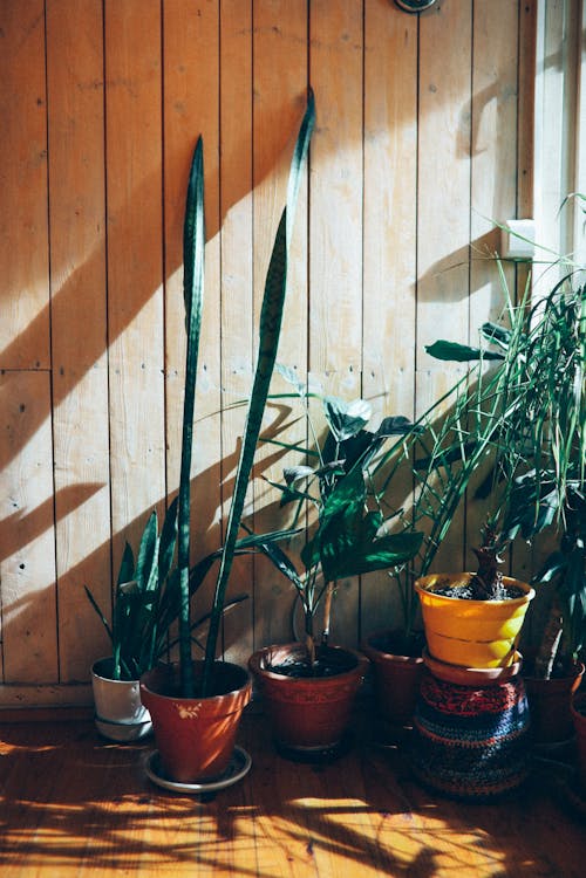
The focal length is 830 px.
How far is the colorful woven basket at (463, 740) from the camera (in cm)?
205.9
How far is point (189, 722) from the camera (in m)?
2.086
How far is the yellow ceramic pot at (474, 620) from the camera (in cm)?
205.3
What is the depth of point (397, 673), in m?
2.363
